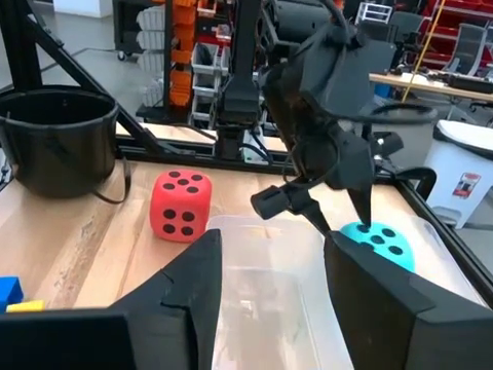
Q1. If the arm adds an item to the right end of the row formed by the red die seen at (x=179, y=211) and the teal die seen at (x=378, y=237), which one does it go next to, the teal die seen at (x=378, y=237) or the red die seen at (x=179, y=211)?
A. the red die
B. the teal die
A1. B.

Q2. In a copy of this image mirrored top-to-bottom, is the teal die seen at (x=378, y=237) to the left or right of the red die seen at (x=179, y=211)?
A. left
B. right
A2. B.

